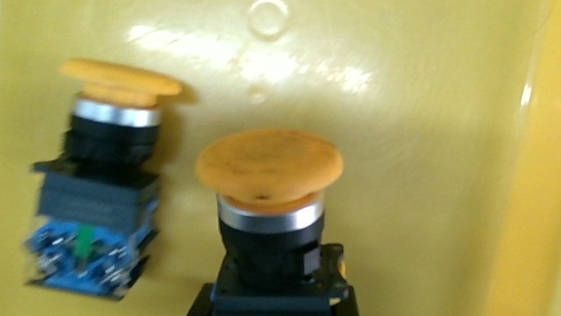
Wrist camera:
### If the centre marker had to be moved to sit on the yellow-orange-capped button at (x=120, y=85), should the marker go right or left?
left

### If I flick the yellow-orange-capped button at (x=120, y=85) sideways toward whichever left-or-right border of the image is farthest, does it go right or left?
right

